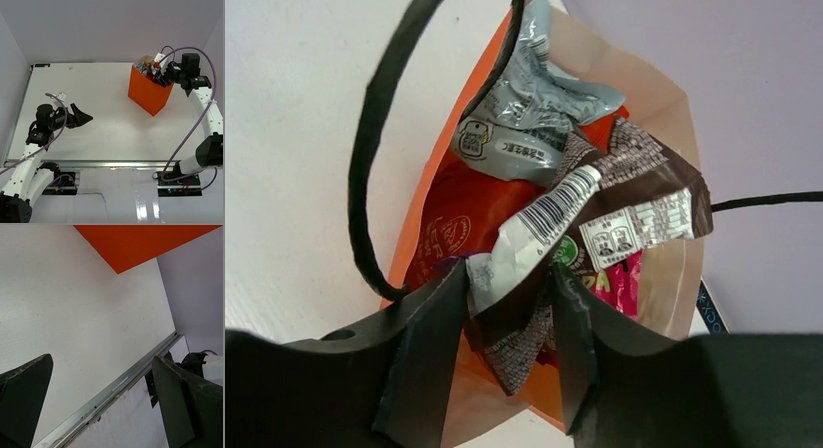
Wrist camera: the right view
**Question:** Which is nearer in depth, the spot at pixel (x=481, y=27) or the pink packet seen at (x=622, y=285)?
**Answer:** pink packet seen at (x=622, y=285)

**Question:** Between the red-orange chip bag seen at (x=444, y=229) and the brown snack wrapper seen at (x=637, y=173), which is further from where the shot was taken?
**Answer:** red-orange chip bag

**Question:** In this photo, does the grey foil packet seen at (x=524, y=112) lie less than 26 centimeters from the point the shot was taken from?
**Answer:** yes

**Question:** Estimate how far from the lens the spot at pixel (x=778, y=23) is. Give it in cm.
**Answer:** 35.0

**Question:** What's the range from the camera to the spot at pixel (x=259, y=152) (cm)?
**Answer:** 35.0

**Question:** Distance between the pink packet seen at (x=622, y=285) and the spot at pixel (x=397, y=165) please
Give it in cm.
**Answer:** 30.0

